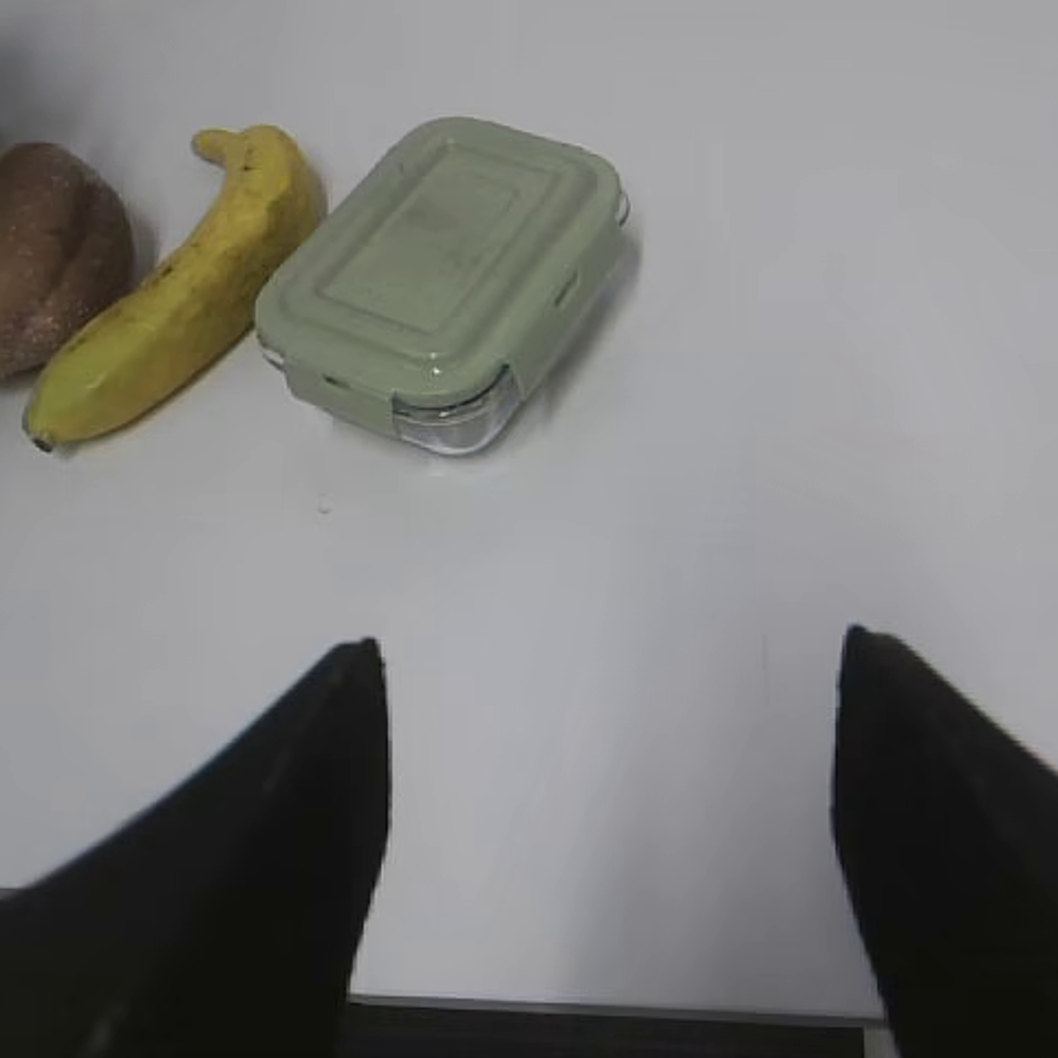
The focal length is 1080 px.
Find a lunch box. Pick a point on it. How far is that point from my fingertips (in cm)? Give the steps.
Where the fingertips would meet: pixel (610, 715), depth ≈ 12.1 cm
Lunch box: pixel (450, 276), depth ≈ 39.2 cm
Forward = object depth - fingertip depth = 39.2 - 12.1 = 27.1 cm
Right of the fingertips ≈ -6.1 cm
Down from the fingertips ≈ -10.2 cm
Straight-line distance = √(forward² + right² + down²) = √(27.1² + (-6.1)² + (-10.2)²) = 29.6 cm
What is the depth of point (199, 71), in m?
0.575
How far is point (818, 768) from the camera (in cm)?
34.0
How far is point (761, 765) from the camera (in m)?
0.341
